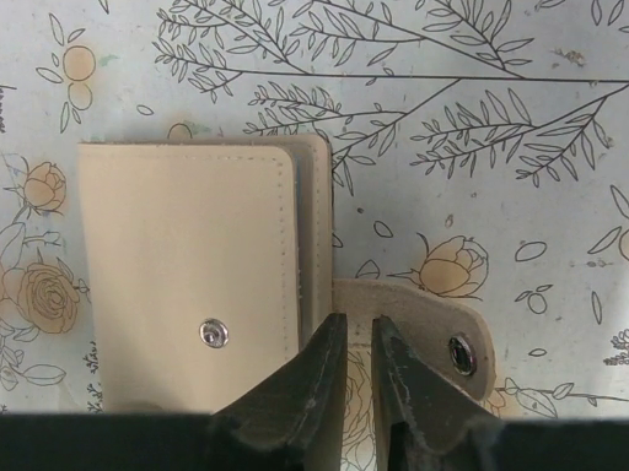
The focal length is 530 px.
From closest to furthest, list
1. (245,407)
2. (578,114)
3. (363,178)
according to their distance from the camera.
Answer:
(245,407), (578,114), (363,178)

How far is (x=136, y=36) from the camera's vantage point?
0.169m

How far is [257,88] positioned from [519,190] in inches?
3.08

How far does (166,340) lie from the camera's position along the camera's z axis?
6.26 inches

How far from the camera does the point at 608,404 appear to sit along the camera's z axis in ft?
0.426

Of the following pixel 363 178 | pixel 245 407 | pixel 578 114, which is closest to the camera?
pixel 245 407

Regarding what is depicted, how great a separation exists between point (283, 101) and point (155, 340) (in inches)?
3.12

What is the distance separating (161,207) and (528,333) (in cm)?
10.5

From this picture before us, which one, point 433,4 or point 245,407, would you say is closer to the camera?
point 245,407

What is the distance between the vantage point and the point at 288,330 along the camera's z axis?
0.144 metres

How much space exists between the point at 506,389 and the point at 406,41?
0.097m

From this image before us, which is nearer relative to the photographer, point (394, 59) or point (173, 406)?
point (394, 59)

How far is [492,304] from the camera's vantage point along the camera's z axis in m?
0.138

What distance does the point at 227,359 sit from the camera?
5.99 inches

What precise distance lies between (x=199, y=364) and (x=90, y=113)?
89 mm

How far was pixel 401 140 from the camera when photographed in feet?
0.466

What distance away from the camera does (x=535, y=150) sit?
130mm

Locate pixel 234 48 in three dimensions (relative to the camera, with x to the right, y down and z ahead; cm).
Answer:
(-2.3, -5.3, 15.7)

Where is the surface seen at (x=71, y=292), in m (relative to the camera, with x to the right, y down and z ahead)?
(-0.085, 0.020, 0.193)

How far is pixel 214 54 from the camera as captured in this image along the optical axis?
160 mm

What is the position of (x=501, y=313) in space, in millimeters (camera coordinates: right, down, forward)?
(50, 21, 137)
